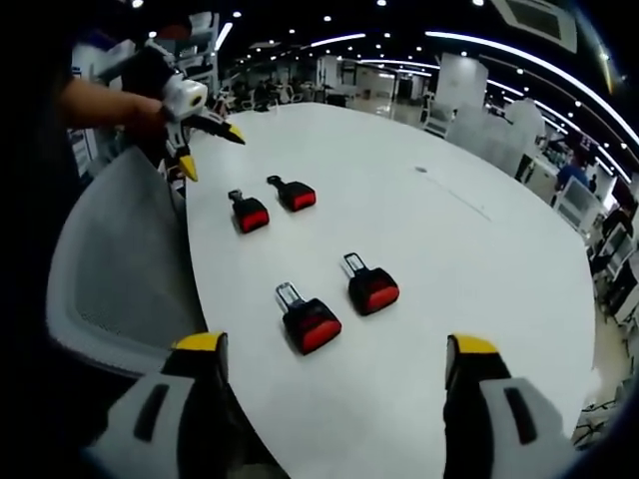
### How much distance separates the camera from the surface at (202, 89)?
244 millimeters

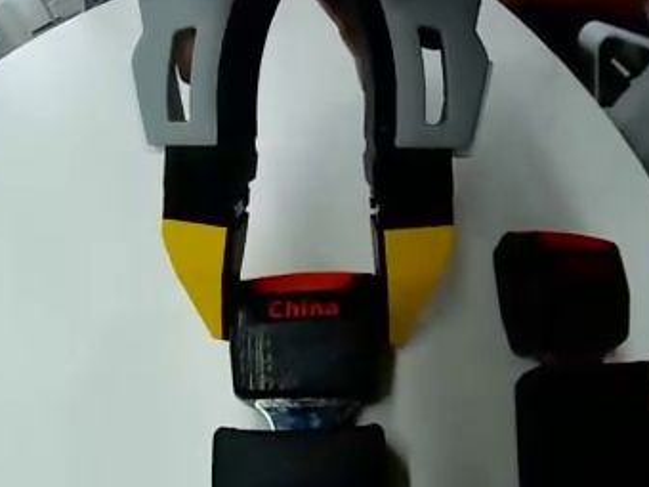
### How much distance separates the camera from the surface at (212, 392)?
143 millimeters

